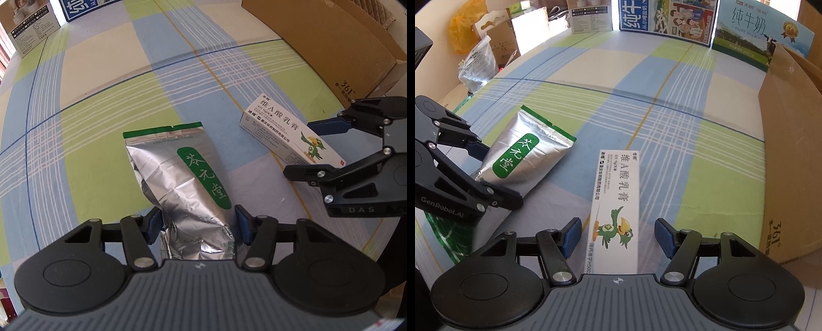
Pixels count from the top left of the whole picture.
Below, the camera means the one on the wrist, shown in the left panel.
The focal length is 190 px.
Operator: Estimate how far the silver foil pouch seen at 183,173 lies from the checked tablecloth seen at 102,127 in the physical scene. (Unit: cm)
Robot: roughly 13.5 centimeters
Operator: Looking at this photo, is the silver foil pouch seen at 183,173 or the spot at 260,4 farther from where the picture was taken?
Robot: The spot at 260,4, it's more distant.
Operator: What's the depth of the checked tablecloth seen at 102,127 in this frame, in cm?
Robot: Roughly 20.1 centimeters from the viewpoint.
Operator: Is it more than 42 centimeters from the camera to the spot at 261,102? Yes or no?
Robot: No
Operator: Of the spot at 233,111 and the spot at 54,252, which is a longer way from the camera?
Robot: the spot at 233,111
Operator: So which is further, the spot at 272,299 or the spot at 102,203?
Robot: It would be the spot at 102,203.
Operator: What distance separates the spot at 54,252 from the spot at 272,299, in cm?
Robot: ~8.1 centimeters
